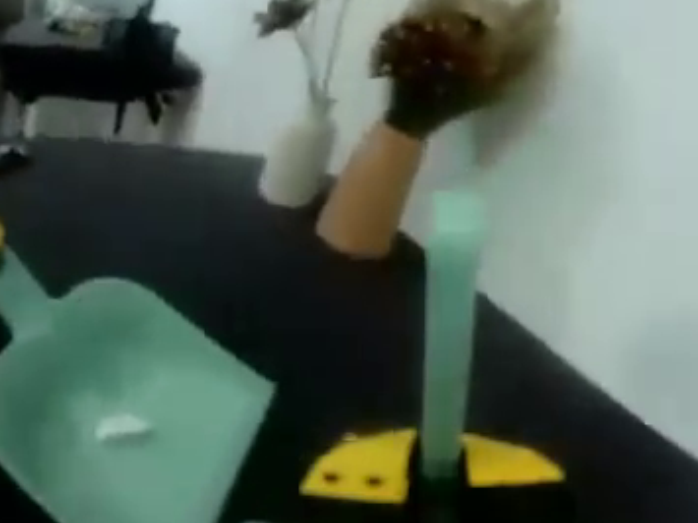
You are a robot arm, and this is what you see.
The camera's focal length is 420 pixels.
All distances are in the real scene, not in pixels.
Euclidean distance the spot at pixel (x=303, y=280) to the spot at pixel (x=459, y=229): 12 in
depth of the spot at pixel (x=470, y=407): 11 in
the spot at pixel (x=335, y=73) camera distance: 26 in
closer to viewer the spot at pixel (x=402, y=372) vs the spot at pixel (x=303, y=280): the spot at pixel (x=402, y=372)
the spot at pixel (x=525, y=172) distance from viewpoint: 17 in
distance between the spot at pixel (x=525, y=172) and the spot at pixel (x=402, y=372): 11 in
